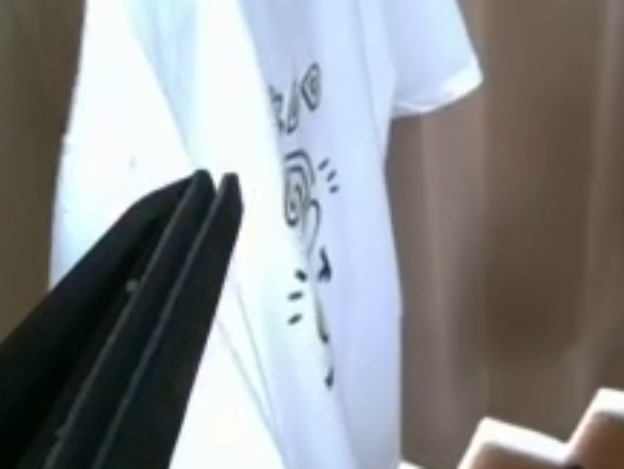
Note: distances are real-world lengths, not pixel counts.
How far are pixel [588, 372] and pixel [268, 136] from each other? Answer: 95.1 centimetres
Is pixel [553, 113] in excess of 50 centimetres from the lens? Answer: yes
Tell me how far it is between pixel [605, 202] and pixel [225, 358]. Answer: 77.1 centimetres
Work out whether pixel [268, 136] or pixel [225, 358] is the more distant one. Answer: pixel [268, 136]
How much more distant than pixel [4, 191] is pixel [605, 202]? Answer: 16.4 centimetres
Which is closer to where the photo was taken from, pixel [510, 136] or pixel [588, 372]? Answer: pixel [510, 136]
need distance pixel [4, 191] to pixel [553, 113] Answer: 56.0 centimetres
